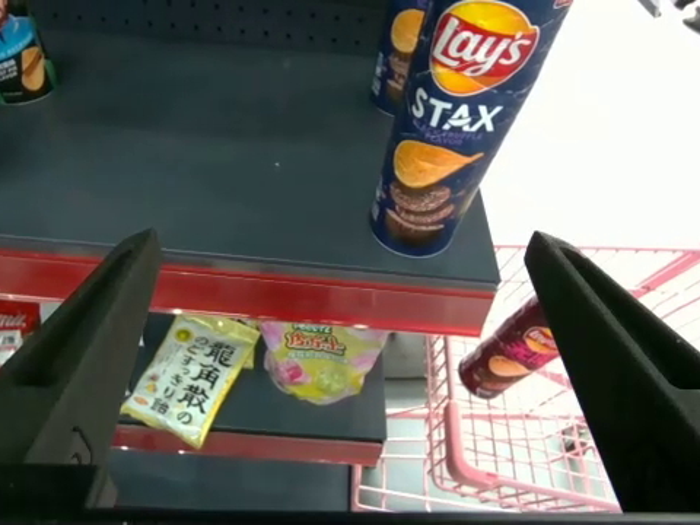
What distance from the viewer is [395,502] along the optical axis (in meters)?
1.065

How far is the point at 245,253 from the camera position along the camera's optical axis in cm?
33.8

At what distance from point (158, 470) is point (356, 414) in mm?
531

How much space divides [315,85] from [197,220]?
0.698 feet

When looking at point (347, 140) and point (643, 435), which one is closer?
point (643, 435)

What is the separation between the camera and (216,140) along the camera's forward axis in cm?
41.2

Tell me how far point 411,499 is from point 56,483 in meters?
1.131

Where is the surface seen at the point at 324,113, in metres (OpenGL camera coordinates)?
(-0.024, 0.140, -0.455)

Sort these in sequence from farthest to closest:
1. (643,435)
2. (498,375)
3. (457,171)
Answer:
(498,375)
(457,171)
(643,435)

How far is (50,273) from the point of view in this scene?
1.065 ft

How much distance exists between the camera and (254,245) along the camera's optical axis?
343mm

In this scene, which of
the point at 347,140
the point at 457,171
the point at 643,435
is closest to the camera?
the point at 643,435

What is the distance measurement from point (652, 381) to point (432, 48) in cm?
19.9

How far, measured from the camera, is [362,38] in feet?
1.682

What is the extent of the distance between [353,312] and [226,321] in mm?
431

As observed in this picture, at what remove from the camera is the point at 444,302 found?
0.355 m

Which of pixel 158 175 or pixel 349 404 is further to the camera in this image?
pixel 349 404

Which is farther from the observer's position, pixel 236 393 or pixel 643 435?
pixel 236 393

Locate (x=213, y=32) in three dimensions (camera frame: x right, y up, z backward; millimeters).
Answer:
(-144, 243, -503)

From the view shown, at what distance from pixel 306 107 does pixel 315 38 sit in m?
0.104

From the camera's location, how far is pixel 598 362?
0.344 feet

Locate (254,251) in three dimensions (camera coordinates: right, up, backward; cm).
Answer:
(-6.7, 0.7, -33.9)

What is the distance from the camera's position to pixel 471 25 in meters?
0.223
